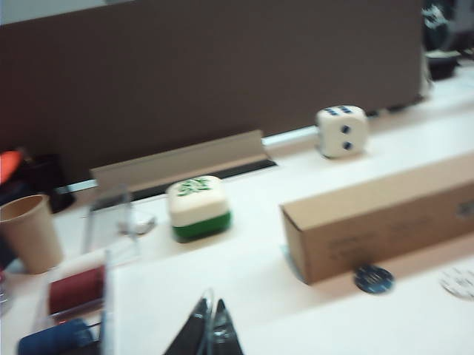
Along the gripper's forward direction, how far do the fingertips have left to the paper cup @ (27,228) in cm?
29.0 cm
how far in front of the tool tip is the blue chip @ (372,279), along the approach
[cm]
18.8 cm
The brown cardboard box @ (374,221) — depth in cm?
34.7 cm
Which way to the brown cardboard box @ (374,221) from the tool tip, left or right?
right
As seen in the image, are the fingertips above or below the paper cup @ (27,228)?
below
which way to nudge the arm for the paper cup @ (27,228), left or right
left
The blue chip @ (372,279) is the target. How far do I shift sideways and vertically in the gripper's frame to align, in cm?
right: 14.0 cm, down: 17.8 cm
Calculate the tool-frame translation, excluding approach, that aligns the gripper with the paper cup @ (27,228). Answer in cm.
left: 27.8 cm, down: 19.4 cm
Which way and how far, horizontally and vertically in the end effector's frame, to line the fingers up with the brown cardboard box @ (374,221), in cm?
right: 14.2 cm, down: 12.8 cm
